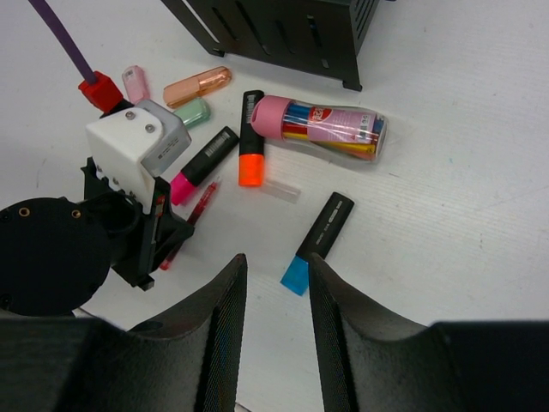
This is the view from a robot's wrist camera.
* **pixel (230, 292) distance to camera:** 9.8 centimetres
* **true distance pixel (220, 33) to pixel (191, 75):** 8.8 centimetres
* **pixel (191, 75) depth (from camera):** 40.2 centimetres
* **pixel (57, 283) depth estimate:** 15.6 centimetres
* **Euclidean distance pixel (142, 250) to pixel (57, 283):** 11.2 centimetres
